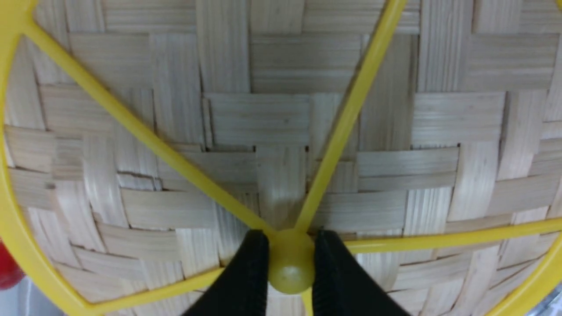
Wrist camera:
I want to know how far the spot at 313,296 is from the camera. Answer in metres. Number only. 0.113
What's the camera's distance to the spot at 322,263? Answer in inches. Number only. 3.9
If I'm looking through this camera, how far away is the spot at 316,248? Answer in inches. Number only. 4.2
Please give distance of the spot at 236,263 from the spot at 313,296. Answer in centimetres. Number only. 3.1
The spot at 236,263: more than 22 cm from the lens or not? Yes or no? no
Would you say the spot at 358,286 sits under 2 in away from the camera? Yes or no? no
